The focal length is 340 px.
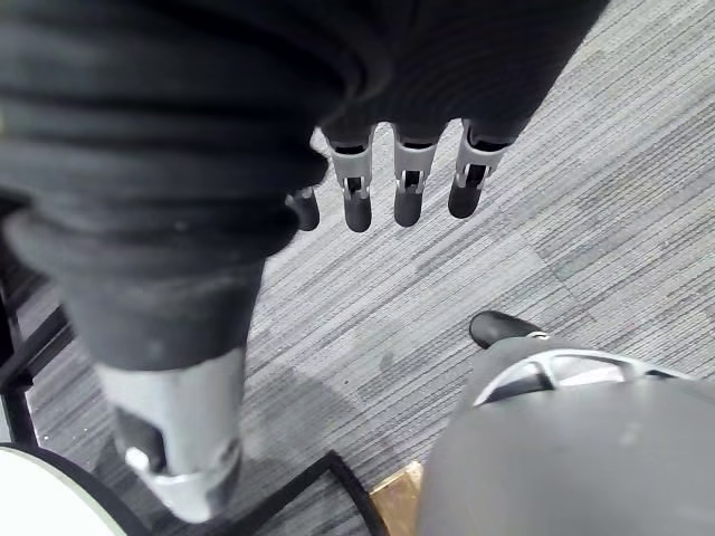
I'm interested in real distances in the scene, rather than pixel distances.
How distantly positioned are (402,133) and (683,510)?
0.20 metres

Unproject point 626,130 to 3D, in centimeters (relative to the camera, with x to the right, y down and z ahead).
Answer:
(44.3, -24.1, 53.5)

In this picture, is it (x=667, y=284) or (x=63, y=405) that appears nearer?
(x=667, y=284)

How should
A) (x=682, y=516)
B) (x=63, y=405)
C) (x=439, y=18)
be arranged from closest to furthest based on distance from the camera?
(x=439, y=18), (x=682, y=516), (x=63, y=405)

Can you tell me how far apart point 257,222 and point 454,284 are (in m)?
0.55

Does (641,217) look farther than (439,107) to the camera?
Yes

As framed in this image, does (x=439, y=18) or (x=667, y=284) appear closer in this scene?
(x=439, y=18)

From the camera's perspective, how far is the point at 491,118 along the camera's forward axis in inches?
3.61

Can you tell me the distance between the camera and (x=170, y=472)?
79 millimetres

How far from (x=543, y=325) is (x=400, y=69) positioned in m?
0.56

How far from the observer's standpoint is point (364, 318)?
0.62 metres

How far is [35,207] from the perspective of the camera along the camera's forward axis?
5.4 centimetres

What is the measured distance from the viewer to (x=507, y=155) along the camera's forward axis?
58.2 cm

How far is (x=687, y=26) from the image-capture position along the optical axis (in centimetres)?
52.9

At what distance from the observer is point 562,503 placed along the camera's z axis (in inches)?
6.49

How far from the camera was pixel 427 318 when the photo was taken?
22.99 inches

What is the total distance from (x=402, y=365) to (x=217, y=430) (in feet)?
1.74

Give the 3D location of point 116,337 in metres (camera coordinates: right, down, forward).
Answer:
(-0.042, 0.010, 0.060)

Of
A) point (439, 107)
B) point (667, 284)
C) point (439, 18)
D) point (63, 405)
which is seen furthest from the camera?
point (63, 405)

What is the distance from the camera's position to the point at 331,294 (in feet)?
2.10

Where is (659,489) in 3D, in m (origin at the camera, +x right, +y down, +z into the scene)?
(0.144, 0.097, 0.153)

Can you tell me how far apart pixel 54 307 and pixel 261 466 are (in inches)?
26.04

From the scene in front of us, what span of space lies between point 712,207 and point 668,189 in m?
0.06
